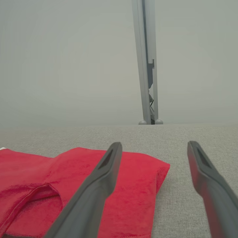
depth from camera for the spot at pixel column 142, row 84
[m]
0.694 m
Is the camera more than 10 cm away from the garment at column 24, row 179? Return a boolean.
true
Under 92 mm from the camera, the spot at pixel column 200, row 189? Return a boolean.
true
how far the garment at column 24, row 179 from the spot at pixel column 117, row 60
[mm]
545 mm
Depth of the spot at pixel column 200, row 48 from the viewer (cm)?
57.7 cm
